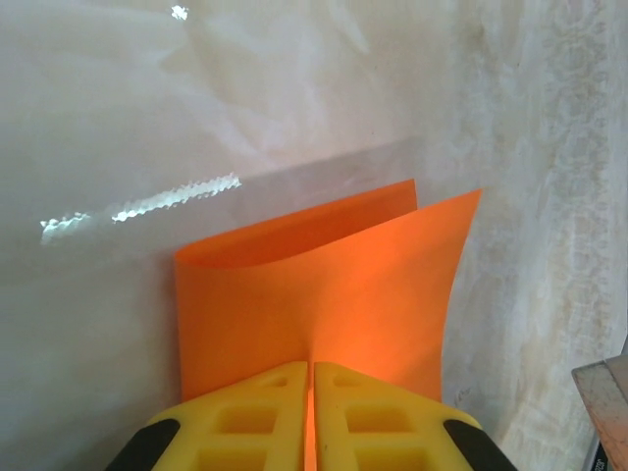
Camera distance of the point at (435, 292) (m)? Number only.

0.142

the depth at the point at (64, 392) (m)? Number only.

0.063

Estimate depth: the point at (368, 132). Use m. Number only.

0.113

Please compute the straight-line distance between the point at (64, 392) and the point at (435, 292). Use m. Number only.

0.118

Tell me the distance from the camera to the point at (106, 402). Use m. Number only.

0.068

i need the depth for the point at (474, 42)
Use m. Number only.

0.158

